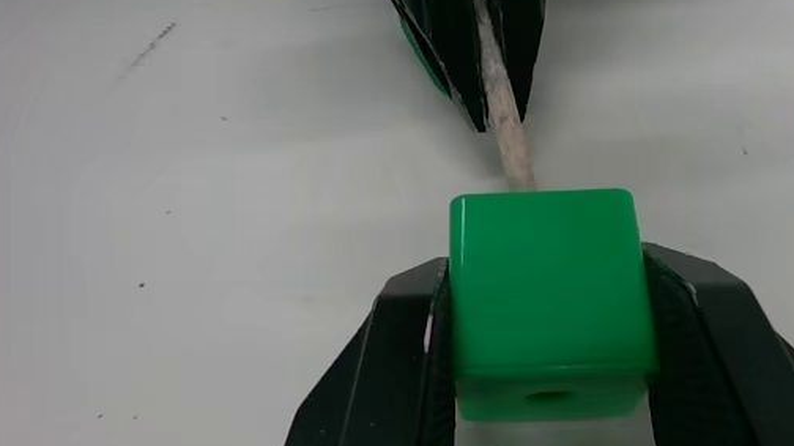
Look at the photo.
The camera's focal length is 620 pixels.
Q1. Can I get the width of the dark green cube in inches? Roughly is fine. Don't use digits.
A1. One inch.

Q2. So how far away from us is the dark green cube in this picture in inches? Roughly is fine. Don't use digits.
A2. Three inches.

